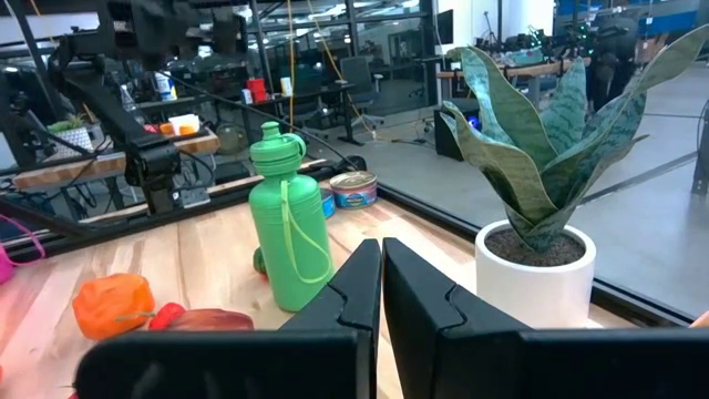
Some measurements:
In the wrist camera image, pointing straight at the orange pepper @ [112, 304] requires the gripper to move down.
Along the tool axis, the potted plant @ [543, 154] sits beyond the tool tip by 15.9 cm.
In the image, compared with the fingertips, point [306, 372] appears lower.
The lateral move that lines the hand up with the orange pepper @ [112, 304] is 25.8 cm left.
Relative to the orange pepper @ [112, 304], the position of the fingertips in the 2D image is higher.
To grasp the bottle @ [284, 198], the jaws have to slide left.
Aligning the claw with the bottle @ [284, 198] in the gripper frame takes 7.5 cm left and 6.4 cm down.
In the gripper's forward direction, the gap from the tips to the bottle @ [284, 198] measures 21.8 cm.
